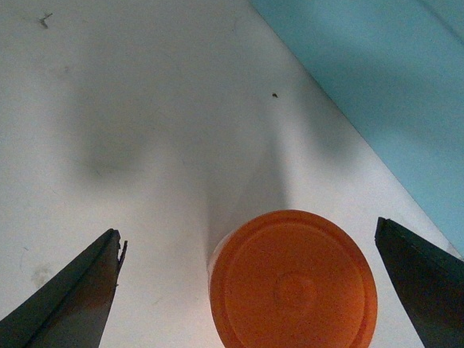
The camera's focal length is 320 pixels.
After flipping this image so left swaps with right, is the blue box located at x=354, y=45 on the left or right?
left
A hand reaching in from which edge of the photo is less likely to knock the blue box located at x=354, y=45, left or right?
left
